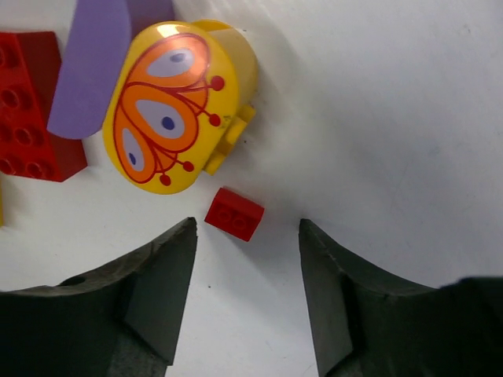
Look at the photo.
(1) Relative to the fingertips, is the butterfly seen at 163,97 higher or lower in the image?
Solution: higher
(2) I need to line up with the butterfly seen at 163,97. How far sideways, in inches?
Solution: 1.0 inches left
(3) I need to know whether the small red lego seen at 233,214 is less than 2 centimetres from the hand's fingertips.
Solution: yes
